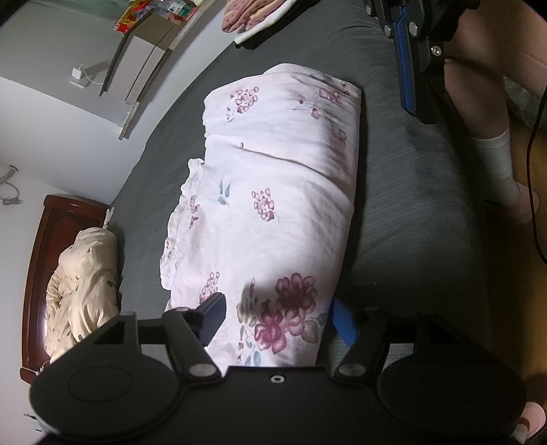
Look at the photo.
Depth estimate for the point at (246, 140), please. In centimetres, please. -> approximately 19.9 centimetres
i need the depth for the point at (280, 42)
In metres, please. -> approximately 0.352 metres
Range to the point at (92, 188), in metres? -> approximately 1.415 metres
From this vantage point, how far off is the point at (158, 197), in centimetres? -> approximately 55.3 centimetres
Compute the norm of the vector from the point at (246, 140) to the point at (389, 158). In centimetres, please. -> approximately 11.3 centimetres
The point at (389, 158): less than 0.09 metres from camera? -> no
